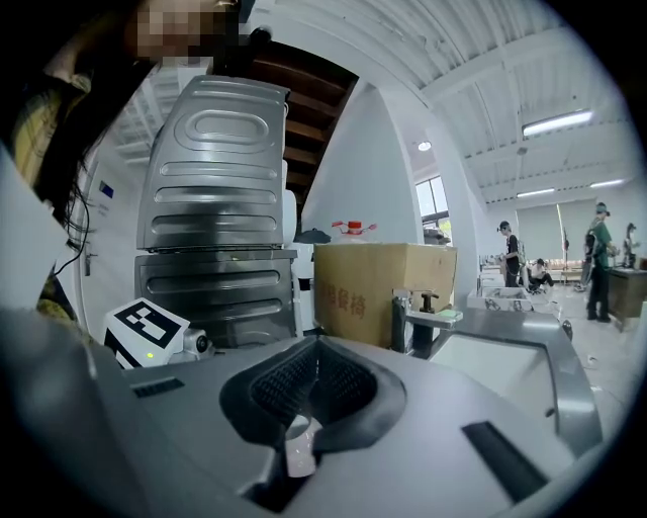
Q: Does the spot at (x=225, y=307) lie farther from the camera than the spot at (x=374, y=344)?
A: No.
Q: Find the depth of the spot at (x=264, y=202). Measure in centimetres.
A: 46.9 cm.
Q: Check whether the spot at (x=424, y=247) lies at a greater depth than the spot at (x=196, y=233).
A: Yes.
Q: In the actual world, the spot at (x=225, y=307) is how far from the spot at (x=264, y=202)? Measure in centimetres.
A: 35.1 cm.
